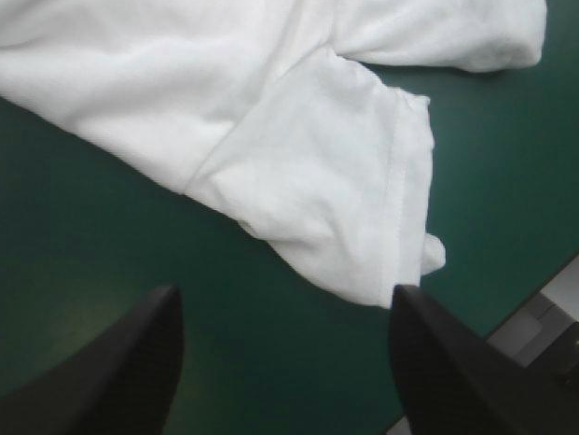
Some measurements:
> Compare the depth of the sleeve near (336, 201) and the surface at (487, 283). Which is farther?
Of the sleeve near (336, 201) and the surface at (487, 283), the one with the larger depth is the surface at (487, 283).
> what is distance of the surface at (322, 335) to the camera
From where the picture was taken, the surface at (322, 335) is about 24.0 cm away.
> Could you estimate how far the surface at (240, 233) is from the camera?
From the lens, the surface at (240, 233) is about 23.2 cm away.
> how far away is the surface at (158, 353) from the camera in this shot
Relative to the camera, the surface at (158, 353) sits at a depth of 10.0 cm.
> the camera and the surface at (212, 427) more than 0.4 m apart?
no
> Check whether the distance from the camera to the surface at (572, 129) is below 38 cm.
yes
